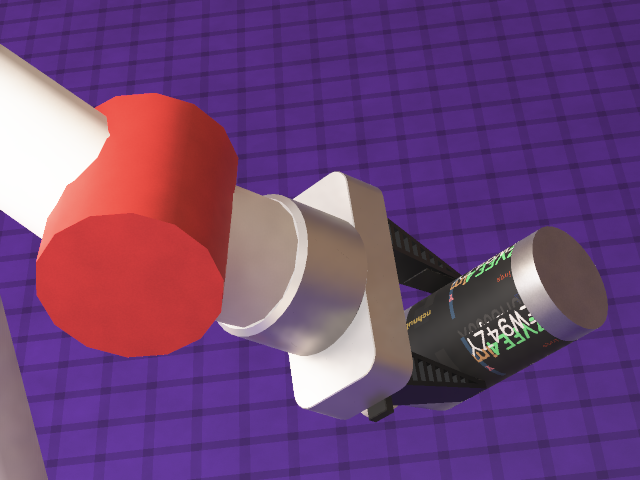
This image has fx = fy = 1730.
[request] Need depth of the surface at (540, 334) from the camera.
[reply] 90.1 cm
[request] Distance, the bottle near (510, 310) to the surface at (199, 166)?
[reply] 20.0 cm
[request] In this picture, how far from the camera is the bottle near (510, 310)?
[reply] 90.1 cm
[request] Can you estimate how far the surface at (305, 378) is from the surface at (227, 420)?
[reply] 57.9 cm
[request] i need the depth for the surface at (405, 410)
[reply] 142.8 cm
